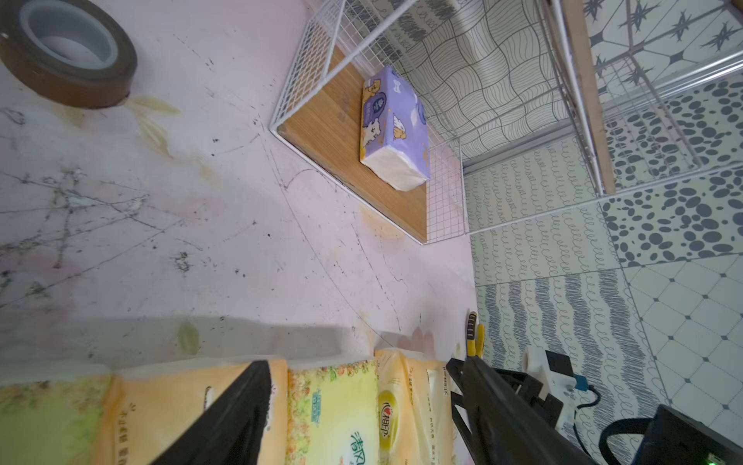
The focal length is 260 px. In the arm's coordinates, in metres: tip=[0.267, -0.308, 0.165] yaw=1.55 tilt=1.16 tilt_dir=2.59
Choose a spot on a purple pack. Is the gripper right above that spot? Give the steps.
Purple pack: at (393, 117)
Spot straight below the gripper: (235, 369)
Gap right in the image ≈ 0.126 m
Gap up in the image ≈ 0.266 m
Image right, in the arm's axes = (cos(yaw), sin(yaw)) = (cos(1.55), sin(1.55)) = (0.021, 1.000)
Image up, in the arm's axes = (-sin(yaw), cos(yaw)) = (-1.000, 0.021)
Move = gap right · image right + gap up · image up = 0.126 · (0.021, 1.000) + 0.266 · (-1.000, 0.021) = (-0.263, 0.132) m
New position = tip + move = (0.267, -0.308) + (-0.263, 0.132) = (0.004, -0.176) m
Distance to move = √((-0.263)² + 0.132²) = 0.294 m
Lined up (within 0.02 m)? 0.294 ≥ 0.02, so no
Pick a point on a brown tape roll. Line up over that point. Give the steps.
Brown tape roll: at (89, 83)
Spot straight below the gripper: (235, 369)
Gap right in the image ≈ -0.110 m
Gap up in the image ≈ 0.141 m
Image right, in the arm's axes = (cos(yaw), sin(yaw)) = (cos(1.55), sin(1.55)) = (0.021, 1.000)
Image up, in the arm's axes = (-sin(yaw), cos(yaw)) = (-1.000, 0.021)
Move = gap right · image right + gap up · image up = -0.110 · (0.021, 1.000) + 0.141 · (-1.000, 0.021) = (-0.143, -0.107) m
New position = tip + move = (0.267, -0.308) + (-0.143, -0.107) = (0.124, -0.415) m
Distance to move = √((-0.143)² + (-0.107)²) = 0.179 m
Lined up before the move (within 0.02 m)? 0.179 ≥ 0.02, so no
